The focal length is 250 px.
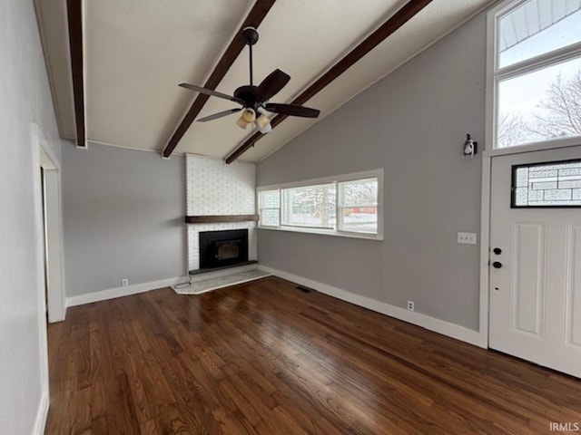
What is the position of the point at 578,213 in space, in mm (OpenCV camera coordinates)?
(2457, -35, 2119)

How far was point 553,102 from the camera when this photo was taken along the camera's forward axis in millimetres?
2260

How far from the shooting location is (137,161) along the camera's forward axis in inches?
173

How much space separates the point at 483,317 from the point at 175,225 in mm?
4911

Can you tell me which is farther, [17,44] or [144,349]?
[144,349]

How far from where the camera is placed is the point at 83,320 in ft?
10.9

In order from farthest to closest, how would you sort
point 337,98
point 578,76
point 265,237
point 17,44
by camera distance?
1. point 265,237
2. point 337,98
3. point 578,76
4. point 17,44

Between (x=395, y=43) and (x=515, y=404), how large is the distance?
3.61 m

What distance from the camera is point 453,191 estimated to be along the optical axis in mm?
2814

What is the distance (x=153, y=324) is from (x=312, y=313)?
2.11 m

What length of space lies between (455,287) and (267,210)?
12.9 feet

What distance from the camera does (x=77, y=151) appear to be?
12.7ft

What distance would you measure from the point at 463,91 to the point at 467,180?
0.98 meters

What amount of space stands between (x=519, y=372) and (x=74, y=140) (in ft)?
20.2

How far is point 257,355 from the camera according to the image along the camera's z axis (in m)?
2.53

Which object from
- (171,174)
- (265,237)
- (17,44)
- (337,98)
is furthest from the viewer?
(265,237)

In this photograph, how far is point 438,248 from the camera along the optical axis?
9.68 feet

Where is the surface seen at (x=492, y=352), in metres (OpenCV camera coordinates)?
(2.06, 1.39, 2.54)

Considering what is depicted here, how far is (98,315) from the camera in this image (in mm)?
3471

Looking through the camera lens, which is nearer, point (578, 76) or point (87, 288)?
point (578, 76)

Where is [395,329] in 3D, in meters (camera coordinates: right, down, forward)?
(1.29, 1.38, 3.05)

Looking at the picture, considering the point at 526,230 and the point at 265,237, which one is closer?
the point at 526,230

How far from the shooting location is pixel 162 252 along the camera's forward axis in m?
4.69
